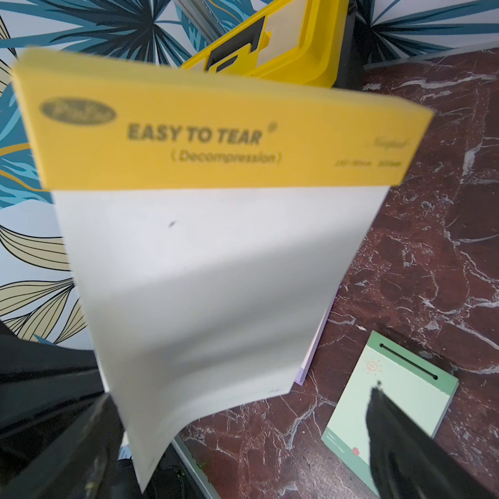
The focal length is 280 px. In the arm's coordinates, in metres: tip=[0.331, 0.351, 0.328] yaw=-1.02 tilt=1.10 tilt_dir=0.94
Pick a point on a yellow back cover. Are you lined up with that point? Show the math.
Yellow back cover: at (130, 125)
Spot straight below the gripper: (411, 411)
Offset right in the image ~ 0.026 m (measured in the arm's xy plane; from this camera angle, the point appears left of the landing spot)
Offset up in the image ~ 0.042 m
Image right, in the arm's axes = (cos(yaw), sin(yaw)) = (cos(-1.02), sin(-1.02)) = (0.523, -0.852)
Image up, in the arm's axes = (-sin(yaw), cos(yaw)) = (0.852, 0.523)
Move = offset right * image right + offset up * image up = 0.026 * (0.523, -0.852) + 0.042 * (0.852, 0.523) = (0.049, 0.000) m
Target = tip + move = (0.331, 0.351) + (0.049, 0.000) = (0.380, 0.351) m
Length of the move = sqrt(0.049**2 + 0.000**2) = 0.049 m
Lined up (within 0.02 m)? 0.049 >= 0.02, so no
